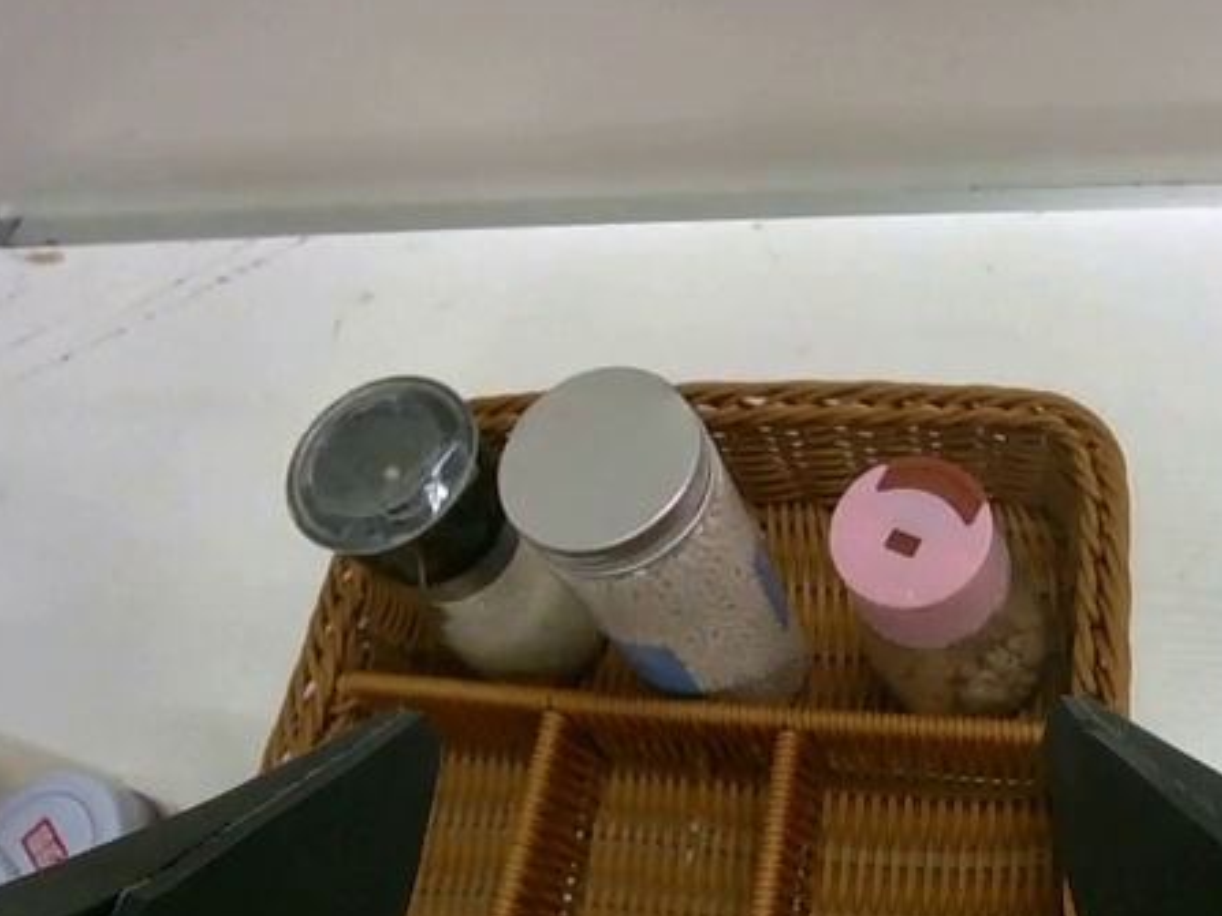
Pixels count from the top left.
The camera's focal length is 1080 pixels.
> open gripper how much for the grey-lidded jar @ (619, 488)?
Somewhere near 0.052 m.
